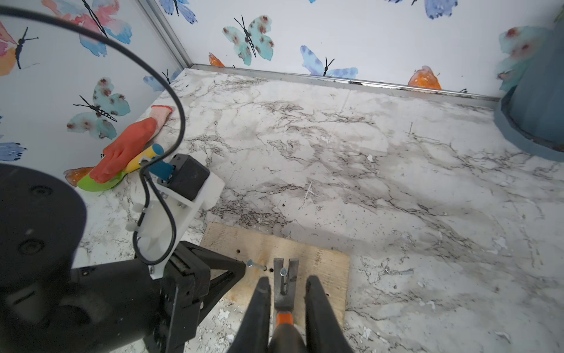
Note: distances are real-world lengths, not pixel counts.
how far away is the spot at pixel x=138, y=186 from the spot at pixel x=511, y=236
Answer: Around 60.3 cm.
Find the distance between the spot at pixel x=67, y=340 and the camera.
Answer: Estimated at 10.3 cm.
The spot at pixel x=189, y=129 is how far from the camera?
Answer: I'd estimate 46.1 cm.
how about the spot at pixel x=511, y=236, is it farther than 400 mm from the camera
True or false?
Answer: False
